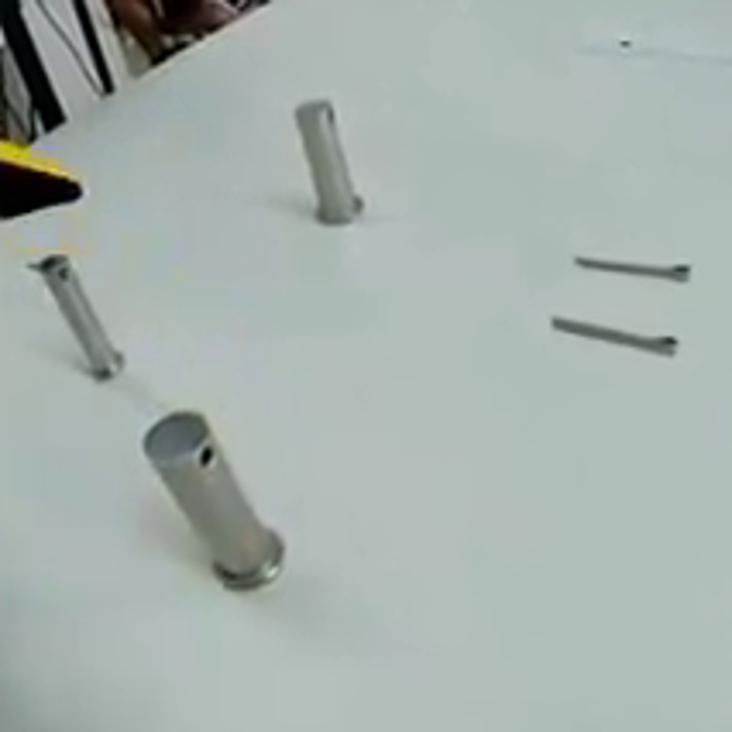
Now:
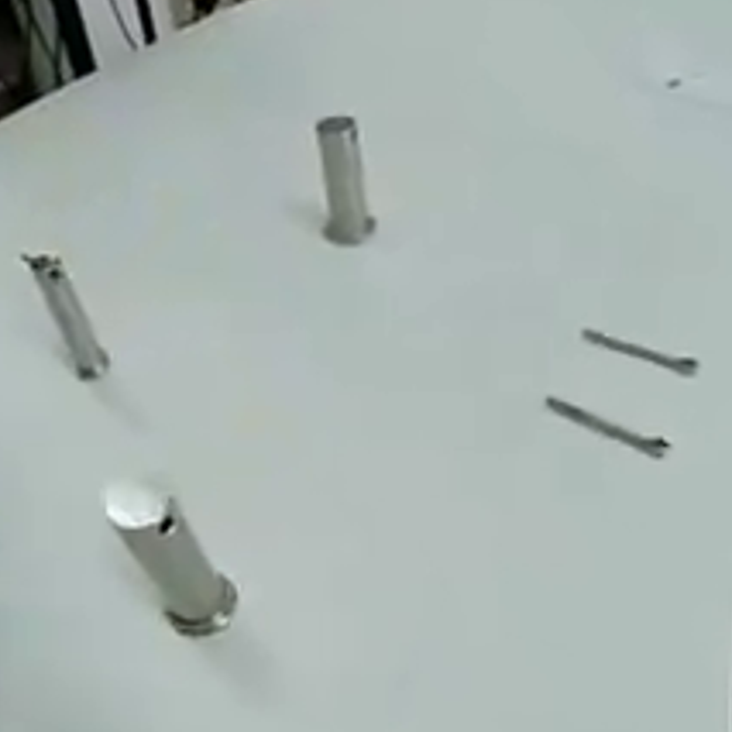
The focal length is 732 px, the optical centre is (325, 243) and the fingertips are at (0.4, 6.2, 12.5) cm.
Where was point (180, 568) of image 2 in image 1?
[224, 516]
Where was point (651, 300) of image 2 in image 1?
[635, 225]
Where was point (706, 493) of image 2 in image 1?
[716, 387]
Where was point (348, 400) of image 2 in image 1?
[361, 353]
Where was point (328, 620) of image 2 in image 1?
[372, 552]
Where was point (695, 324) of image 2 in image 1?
[680, 239]
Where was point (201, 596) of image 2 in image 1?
[247, 547]
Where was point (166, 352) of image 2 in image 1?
[179, 341]
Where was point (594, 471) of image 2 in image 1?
[605, 380]
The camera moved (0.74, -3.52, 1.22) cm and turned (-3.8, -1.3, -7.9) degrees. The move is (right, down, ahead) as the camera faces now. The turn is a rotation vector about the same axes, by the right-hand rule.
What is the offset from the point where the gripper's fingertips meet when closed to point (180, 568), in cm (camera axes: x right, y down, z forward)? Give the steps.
In image 1: (224, 516)
Lens distortion: too large to triangulate
Depth by eye ≈ 19.4 cm
Right of the camera ≈ -4.2 cm
Down from the camera ≈ 9.4 cm
Offset = (right, down, depth) - fingertips = (-4.2, 9.4, 19.4) - (0.4, 6.2, 12.5) = (-4.6, 3.2, 6.9) cm
Would the fingertips close on that exact spot? no
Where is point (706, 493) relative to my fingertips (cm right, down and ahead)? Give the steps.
In image 1: (716, 387)
Lens distortion: too large to triangulate
Depth by eye ≈ 22.4 cm
Right of the camera ≈ 13.5 cm
Down from the camera ≈ 8.9 cm
Offset = (right, down, depth) - fingertips = (13.5, 8.9, 22.4) - (0.4, 6.2, 12.5) = (13.1, 2.7, 9.9) cm
Would the fingertips close on that exact spot? no
